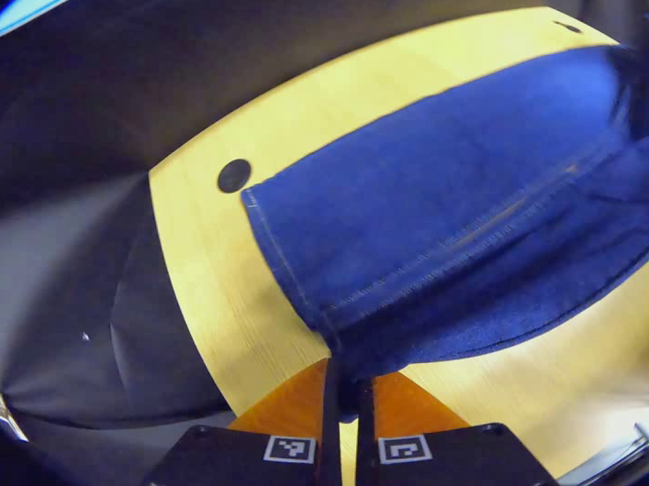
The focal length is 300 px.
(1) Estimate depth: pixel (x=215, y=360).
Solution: Depth: 26.4 cm.
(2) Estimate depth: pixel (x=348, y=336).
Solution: Depth: 23.6 cm.
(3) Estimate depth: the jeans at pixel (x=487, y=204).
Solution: Depth: 23.8 cm.
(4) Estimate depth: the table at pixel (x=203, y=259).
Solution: Depth: 31.2 cm.
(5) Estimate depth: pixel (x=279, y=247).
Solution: Depth: 28.7 cm.
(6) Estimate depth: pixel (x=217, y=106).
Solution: Depth: 36.9 cm.
